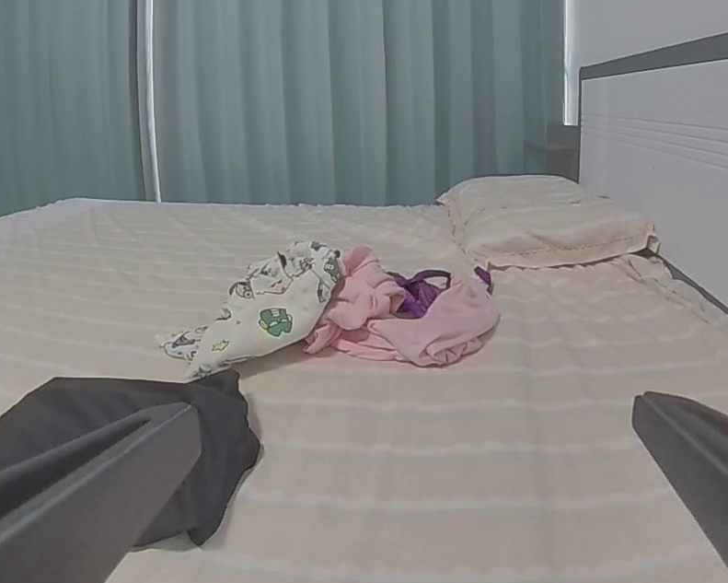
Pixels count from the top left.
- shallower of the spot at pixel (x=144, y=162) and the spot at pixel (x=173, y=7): spot at pixel (x=173, y=7)
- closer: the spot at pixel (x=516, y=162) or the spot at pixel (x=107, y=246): spot at pixel (x=107, y=246)
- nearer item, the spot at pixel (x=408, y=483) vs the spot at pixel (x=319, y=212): spot at pixel (x=408, y=483)
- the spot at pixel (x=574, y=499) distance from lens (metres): 0.41
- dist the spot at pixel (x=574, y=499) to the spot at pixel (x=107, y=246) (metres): 1.22
